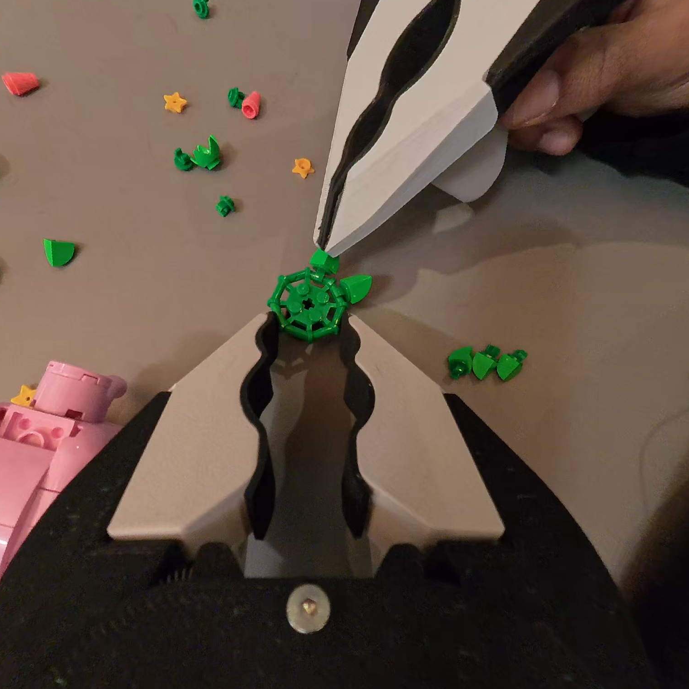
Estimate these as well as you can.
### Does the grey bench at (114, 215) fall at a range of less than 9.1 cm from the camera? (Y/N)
N.

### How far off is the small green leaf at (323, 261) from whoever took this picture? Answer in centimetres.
13.8 cm.

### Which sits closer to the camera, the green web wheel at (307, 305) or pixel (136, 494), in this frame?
Pixel (136, 494).

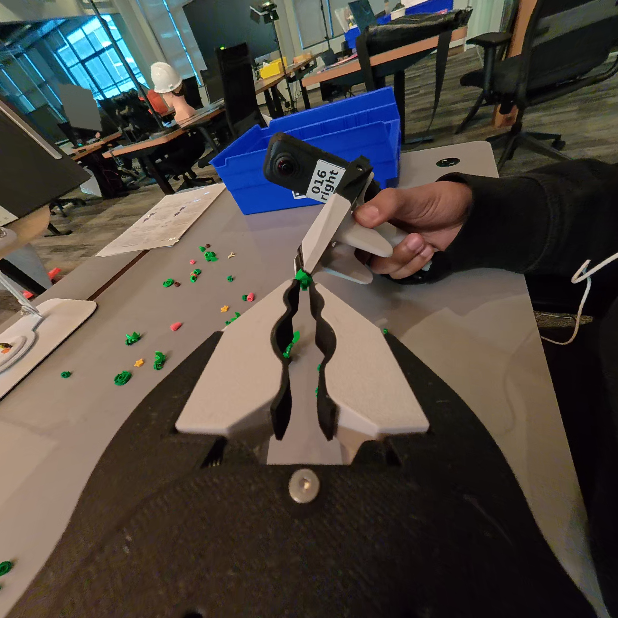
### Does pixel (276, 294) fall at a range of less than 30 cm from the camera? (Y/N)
Y.

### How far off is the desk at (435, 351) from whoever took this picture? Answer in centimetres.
21.0 cm.

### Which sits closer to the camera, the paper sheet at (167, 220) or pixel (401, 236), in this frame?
Pixel (401, 236).

